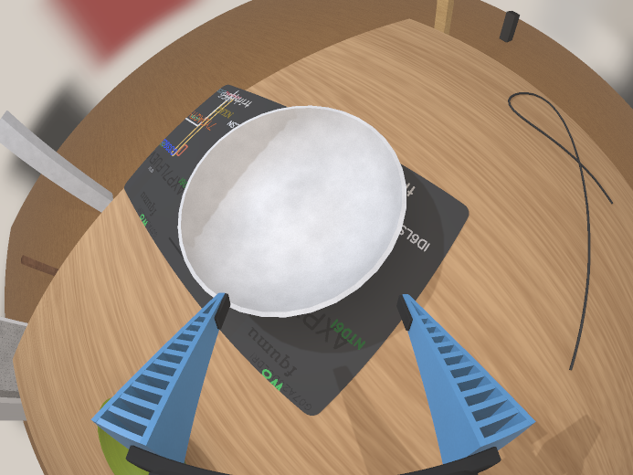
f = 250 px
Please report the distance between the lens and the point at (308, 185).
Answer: 206 mm.
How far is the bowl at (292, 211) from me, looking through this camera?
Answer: 200 mm.
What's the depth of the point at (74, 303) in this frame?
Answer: 219 mm.
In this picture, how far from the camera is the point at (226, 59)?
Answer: 1962 mm.
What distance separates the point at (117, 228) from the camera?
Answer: 241 mm.
